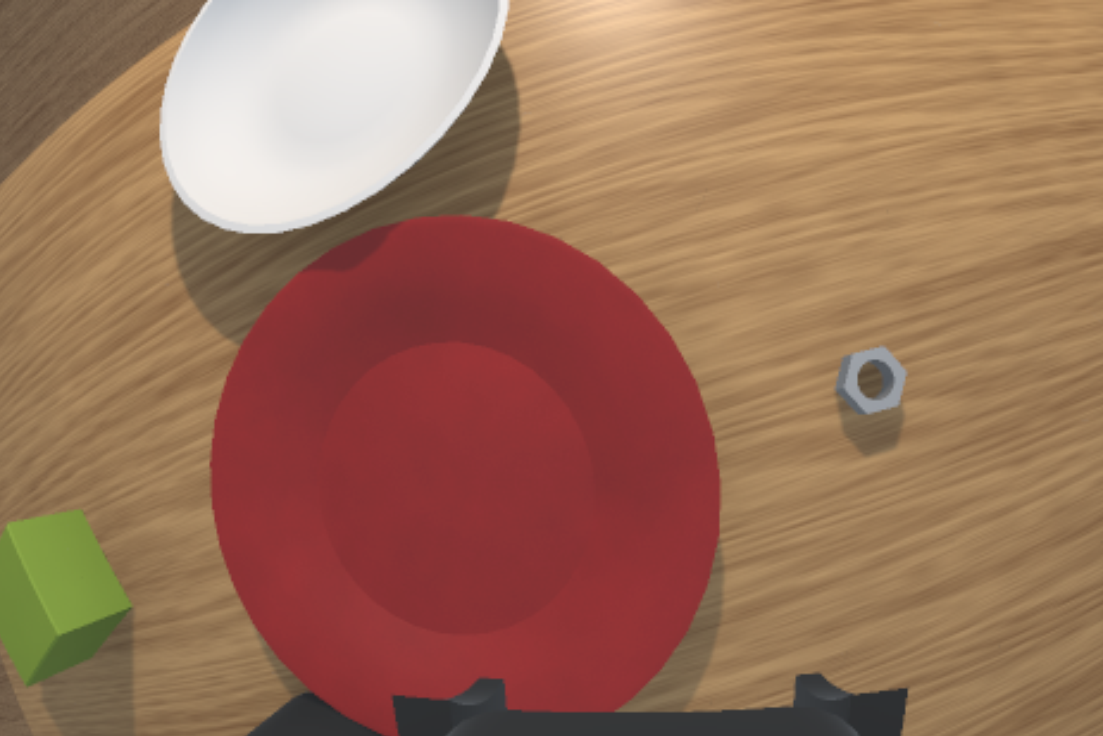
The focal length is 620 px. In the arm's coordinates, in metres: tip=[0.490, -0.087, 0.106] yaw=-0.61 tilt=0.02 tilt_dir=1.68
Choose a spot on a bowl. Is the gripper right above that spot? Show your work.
Bowl: pixel (315, 101)
Where the gripper would land: (651, 662)
Error right in the picture ≈ -0.124 m
Error up in the picture ≈ 0.196 m
Picture right, in the arm's axes = (cos(yaw), sin(yaw)) = (cos(-0.61), sin(-0.61)) = (0.820, -0.573)
Picture up, in the arm's axes = (-sin(yaw), cos(yaw)) = (0.573, 0.820)
Move = error right · picture right + error up · picture up = -0.124 · (0.820, -0.573) + 0.196 · (0.573, 0.820) = (0.011, 0.232) m
Goal = tip + move = (0.490, -0.087) + (0.011, 0.232) = (0.501, 0.145) m
Length of the move = √(0.011² + 0.232²) = 0.232 m
Lined up (within 0.02 m)? 0.232 ≥ 0.02, so no
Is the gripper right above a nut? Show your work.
Nut: pixel (887, 375)
Where the gripper would land: (651, 662)
Error right in the picture ≈ 0.077 m
Error up in the picture ≈ 0.087 m
Picture right, in the arm's axes = (cos(yaw), sin(yaw)) = (cos(-0.61), sin(-0.61)) = (0.820, -0.573)
Picture up, in the arm's axes = (-sin(yaw), cos(yaw)) = (0.573, 0.820)
Move = error right · picture right + error up · picture up = 0.077 · (0.820, -0.573) + 0.087 · (0.573, 0.820) = (0.113, 0.027) m
Goal = tip + move = (0.490, -0.087) + (0.113, 0.027) = (0.603, -0.060) m
Length of the move = √(0.113² + 0.027²) = 0.116 m
Lined up (within 0.02 m)? 0.116 ≥ 0.02, so no
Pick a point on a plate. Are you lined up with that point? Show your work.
Plate: pixel (465, 475)
Where the gripper would land: (651, 662)
Error right in the picture ≈ -0.059 m
Error up in the picture ≈ 0.056 m
Picture right, in the arm's axes = (cos(yaw), sin(yaw)) = (cos(-0.61), sin(-0.61)) = (0.820, -0.573)
Picture up, in the arm's axes = (-sin(yaw), cos(yaw)) = (0.573, 0.820)
Move = error right · picture right + error up · picture up = -0.059 · (0.820, -0.573) + 0.056 · (0.573, 0.820) = (-0.016, 0.080) m
Goal = tip + move = (0.490, -0.087) + (-0.016, 0.080) = (0.474, -0.007) m
Length of the move = √((-0.016)² + 0.080²) = 0.082 m
Lined up (within 0.02 m)? 0.082 ≥ 0.02, so no
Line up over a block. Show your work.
Block: pixel (51, 594)
Where the gripper would land: (651, 662)
Error right in the picture ≈ -0.240 m
Error up in the picture ≈ 0.008 m
Picture right, in the arm's axes = (cos(yaw), sin(yaw)) = (cos(-0.61), sin(-0.61)) = (0.820, -0.573)
Picture up, in the arm's axes = (-sin(yaw), cos(yaw)) = (0.573, 0.820)
Move = error right · picture right + error up · picture up = -0.240 · (0.820, -0.573) + 0.008 · (0.573, 0.820) = (-0.192, 0.144) m
Goal = tip + move = (0.490, -0.087) + (-0.192, 0.144) = (0.298, 0.057) m
Length of the move = √((-0.192)² + 0.144²) = 0.240 m
Lined up already (within 0.02 m)? 0.240 ≥ 0.02, so no
